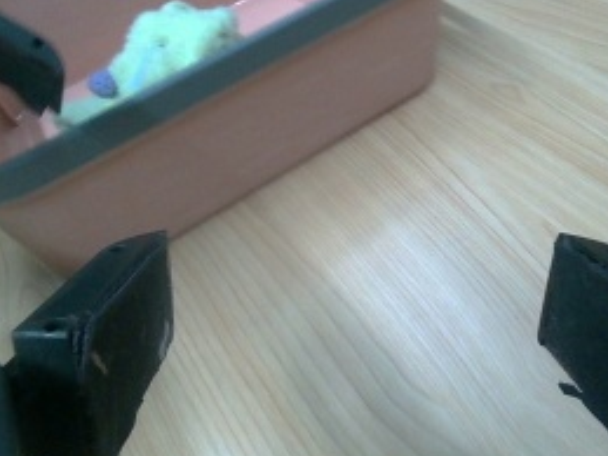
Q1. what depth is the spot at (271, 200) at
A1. 27.4 cm.

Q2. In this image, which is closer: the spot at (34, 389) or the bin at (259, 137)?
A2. The spot at (34, 389).

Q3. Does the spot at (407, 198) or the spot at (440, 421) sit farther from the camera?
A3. The spot at (407, 198).

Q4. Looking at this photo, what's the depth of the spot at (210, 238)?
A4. 26.5 cm.

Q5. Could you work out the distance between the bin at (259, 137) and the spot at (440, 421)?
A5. 15.1 cm.

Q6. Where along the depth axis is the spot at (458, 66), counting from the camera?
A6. 31.4 cm.

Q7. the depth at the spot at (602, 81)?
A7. 28.7 cm.

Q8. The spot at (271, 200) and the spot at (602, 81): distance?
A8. 19.8 cm.

